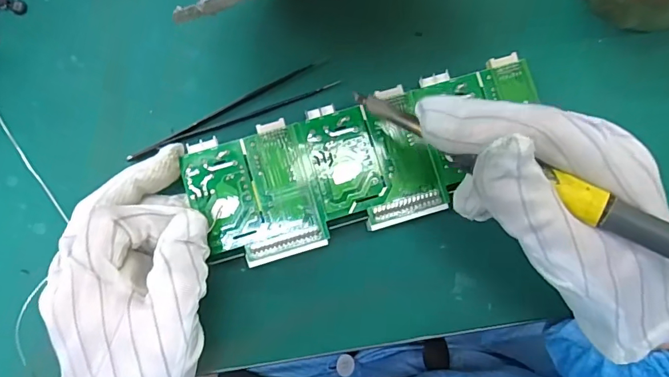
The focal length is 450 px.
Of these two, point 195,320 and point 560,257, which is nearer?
point 560,257

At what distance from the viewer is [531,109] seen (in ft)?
0.609

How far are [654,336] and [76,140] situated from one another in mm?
314

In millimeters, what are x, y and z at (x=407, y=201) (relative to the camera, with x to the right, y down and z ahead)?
(41, 8, 252)

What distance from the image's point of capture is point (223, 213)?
0.817 ft

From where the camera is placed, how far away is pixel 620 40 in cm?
28.2

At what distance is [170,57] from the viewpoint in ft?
0.880

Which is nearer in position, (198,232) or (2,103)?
(198,232)

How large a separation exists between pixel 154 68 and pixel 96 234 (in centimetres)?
11.3

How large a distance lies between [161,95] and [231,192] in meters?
0.076

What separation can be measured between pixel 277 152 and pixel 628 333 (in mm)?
190

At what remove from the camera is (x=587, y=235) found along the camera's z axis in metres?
0.180

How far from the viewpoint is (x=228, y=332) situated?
26.7cm

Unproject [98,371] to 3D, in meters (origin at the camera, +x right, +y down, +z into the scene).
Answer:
(-0.106, 0.082, 0.201)

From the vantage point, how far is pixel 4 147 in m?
0.261

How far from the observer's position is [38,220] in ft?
0.870

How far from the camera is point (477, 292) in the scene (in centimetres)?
27.5

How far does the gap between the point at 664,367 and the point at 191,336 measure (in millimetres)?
219

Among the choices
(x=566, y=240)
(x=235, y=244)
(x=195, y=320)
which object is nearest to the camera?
(x=566, y=240)

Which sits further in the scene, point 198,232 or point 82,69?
point 82,69

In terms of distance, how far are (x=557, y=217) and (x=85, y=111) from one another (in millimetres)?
258

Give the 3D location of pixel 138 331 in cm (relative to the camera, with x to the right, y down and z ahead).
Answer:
(-8.7, 6.3, 19.9)

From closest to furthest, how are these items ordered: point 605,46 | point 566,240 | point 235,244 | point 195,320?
point 566,240, point 195,320, point 235,244, point 605,46
